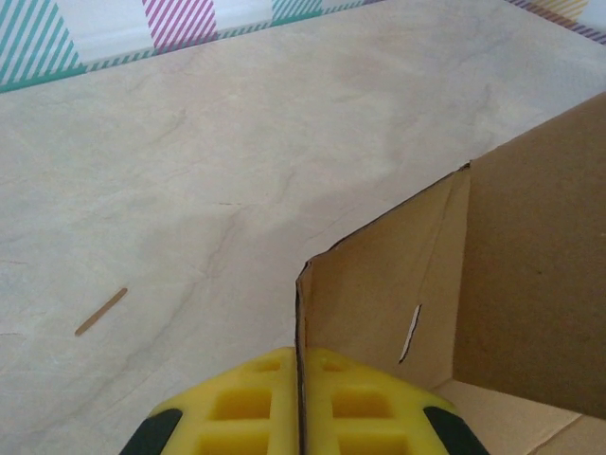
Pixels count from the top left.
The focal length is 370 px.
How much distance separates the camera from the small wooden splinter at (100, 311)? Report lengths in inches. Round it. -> 9 in
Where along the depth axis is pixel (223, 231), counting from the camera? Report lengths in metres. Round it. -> 0.29 m
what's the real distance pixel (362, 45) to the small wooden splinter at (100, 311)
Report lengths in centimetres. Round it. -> 44 cm
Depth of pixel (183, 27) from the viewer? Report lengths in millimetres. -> 473 mm
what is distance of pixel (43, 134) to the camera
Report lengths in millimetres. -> 345 mm
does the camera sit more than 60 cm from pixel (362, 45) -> no
